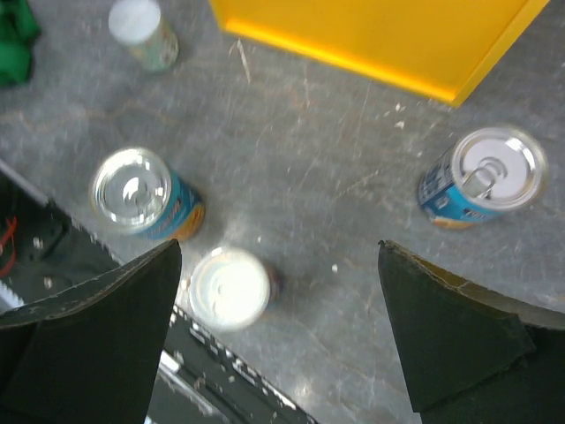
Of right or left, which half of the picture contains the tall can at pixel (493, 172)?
right
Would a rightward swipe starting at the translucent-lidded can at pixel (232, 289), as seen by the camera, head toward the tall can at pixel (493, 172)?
yes
